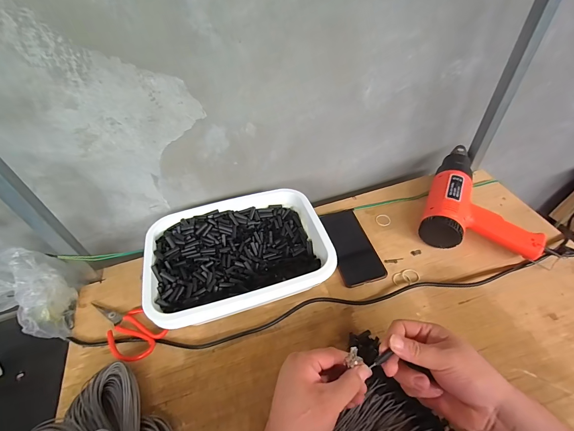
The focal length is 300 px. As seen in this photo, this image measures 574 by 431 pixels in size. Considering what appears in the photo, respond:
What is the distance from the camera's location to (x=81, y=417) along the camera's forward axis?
0.40 metres

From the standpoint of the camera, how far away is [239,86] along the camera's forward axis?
496 millimetres

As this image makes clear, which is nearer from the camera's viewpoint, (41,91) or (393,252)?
(41,91)

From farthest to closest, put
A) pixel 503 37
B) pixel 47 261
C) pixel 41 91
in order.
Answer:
1. pixel 503 37
2. pixel 47 261
3. pixel 41 91

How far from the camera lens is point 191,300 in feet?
1.44

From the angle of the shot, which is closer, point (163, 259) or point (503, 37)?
point (163, 259)

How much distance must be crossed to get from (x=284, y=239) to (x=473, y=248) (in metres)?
0.35

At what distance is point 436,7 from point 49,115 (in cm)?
64.5

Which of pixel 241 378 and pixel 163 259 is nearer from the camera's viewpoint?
pixel 241 378

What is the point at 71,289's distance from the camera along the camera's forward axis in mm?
516

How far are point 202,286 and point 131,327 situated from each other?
5.69 inches

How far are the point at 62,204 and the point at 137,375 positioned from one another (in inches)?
12.91

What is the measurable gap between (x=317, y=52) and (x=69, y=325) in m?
0.62

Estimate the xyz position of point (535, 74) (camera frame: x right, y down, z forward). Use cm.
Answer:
(60.0, -34.0, 72.0)

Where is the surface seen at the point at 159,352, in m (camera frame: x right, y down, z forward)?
(-0.199, 0.214, 0.466)

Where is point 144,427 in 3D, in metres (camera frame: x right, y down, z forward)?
(-0.188, 0.278, 0.392)

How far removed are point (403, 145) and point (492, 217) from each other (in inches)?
9.99

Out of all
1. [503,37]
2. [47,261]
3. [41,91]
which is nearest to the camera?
[41,91]

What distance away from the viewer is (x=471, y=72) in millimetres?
626

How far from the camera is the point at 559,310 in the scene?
1.499 ft

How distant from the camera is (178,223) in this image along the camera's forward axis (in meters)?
0.54

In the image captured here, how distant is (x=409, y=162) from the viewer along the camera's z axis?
2.438 ft

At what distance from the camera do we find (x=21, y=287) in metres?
0.45
